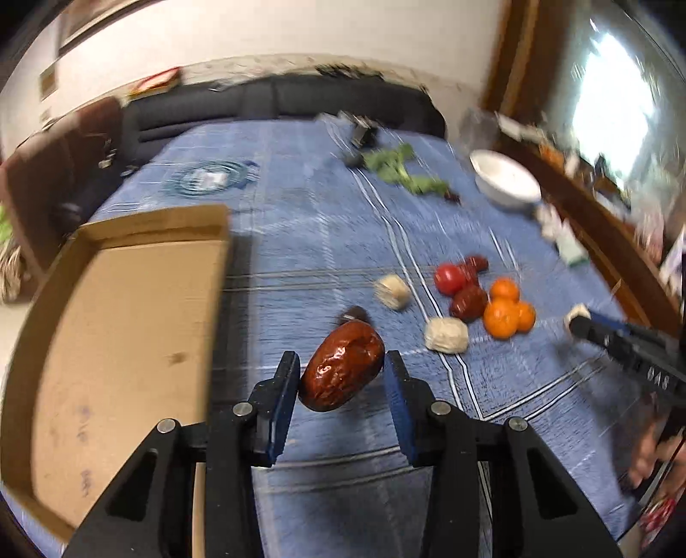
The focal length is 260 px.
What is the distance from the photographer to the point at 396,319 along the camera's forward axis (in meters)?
0.213

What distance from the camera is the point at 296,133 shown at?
509 mm

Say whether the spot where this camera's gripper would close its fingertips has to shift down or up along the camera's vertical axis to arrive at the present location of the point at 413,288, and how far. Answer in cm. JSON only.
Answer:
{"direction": "up", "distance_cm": 3.5}

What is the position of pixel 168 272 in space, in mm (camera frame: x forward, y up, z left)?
(209, 15, 162)

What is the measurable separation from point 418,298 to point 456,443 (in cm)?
18.2

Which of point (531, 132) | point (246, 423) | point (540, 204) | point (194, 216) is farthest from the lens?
point (531, 132)

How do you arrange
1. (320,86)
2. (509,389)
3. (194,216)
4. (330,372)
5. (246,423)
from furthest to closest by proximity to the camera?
(320,86) → (194,216) → (509,389) → (330,372) → (246,423)

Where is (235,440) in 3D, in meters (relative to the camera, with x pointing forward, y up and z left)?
(0.060, -0.042, 0.030)

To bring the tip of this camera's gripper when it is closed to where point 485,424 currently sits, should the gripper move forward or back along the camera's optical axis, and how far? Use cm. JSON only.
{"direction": "back", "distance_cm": 6.2}

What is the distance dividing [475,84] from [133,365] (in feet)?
6.296

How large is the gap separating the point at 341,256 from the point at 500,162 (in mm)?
437

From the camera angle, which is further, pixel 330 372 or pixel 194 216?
pixel 194 216

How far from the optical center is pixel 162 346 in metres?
0.161

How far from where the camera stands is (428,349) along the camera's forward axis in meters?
0.198

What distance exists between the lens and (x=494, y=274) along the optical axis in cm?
27.3

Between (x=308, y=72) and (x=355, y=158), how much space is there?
113.3 cm

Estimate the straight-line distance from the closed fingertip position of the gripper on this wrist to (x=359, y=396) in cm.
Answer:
5.3

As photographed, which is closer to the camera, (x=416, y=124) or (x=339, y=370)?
(x=339, y=370)

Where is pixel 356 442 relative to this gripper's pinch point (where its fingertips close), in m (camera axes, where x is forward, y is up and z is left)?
(0.014, -0.061, -0.009)

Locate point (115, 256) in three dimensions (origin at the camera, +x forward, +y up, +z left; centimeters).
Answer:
(21.0, 3.6, 24.9)

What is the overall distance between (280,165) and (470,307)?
1.131 feet

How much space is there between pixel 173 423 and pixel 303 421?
9.9 centimetres

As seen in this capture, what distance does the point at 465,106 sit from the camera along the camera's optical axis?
121.4cm

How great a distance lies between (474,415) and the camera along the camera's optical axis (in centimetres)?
16.1

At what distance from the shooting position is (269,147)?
440mm

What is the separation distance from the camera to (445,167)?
0.475 m
